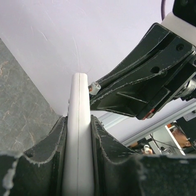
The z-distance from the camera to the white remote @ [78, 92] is 15.1cm.
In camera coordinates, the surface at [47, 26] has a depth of 78.2cm.
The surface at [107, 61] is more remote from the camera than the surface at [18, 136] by 31.0cm.
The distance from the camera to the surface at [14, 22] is 77.7cm.
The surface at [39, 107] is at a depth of 72.9cm.
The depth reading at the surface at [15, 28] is 78.2cm.
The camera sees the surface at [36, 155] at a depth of 7.2cm.
